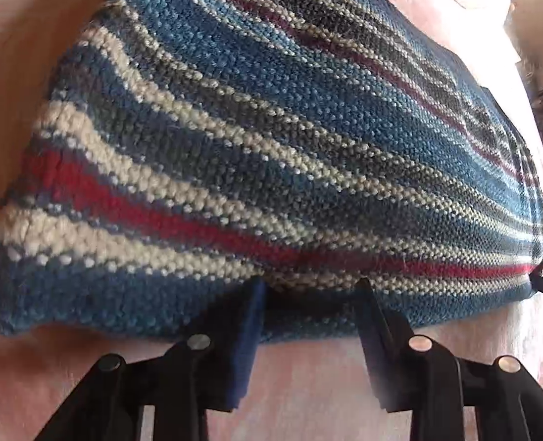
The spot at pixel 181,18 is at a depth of 3.8in.
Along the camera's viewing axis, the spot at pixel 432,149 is 5.9in out.
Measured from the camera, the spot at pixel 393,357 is 2.8in away.
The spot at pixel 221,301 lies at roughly 3.9in from the camera.
